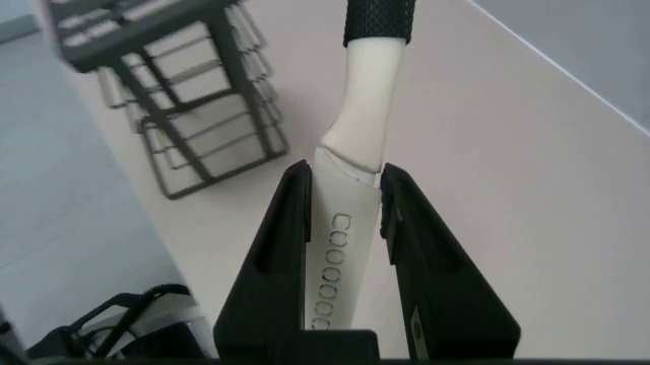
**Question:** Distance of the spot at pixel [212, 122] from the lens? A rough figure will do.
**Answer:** 15 inches

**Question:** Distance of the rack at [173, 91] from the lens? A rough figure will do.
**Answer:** 15 inches

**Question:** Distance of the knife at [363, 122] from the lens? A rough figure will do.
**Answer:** 4 inches

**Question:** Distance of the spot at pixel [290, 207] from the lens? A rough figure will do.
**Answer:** 4 inches

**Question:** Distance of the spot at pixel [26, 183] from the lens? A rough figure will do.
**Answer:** 44 inches

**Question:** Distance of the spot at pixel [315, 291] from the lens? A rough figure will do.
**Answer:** 5 inches

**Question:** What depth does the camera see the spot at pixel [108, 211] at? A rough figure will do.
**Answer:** 42 inches

